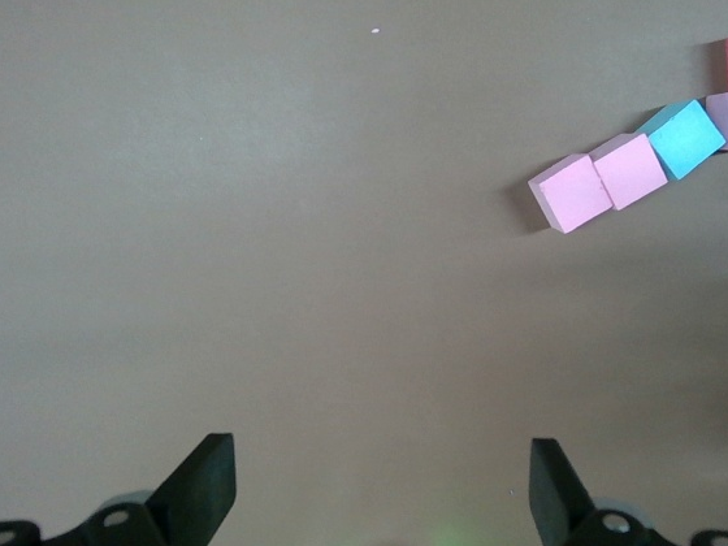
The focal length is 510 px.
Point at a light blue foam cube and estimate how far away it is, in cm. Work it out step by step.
Position in the image: (684, 137)
Endpoints: (662, 110), (700, 162)
Size in the image = sqrt((700 - 662)**2 + (162 - 110)**2) = 64 px
Actual size ~ 7.2 cm
Distance from the camera = focal length * actual size / size in the image = 510 * 7.2 / 64 = 57.4 cm
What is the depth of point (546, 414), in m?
0.664
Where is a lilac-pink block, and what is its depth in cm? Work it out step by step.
Position in the image: (571, 195)
Endpoints: (555, 164), (586, 222)
Size in the image = sqrt((586 - 555)**2 + (222 - 164)**2) = 66 px
Actual size ~ 7.0 cm
Distance from the camera = focal length * actual size / size in the image = 510 * 7.0 / 66 = 54.1 cm
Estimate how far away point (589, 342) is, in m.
0.641
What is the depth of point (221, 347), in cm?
64.4
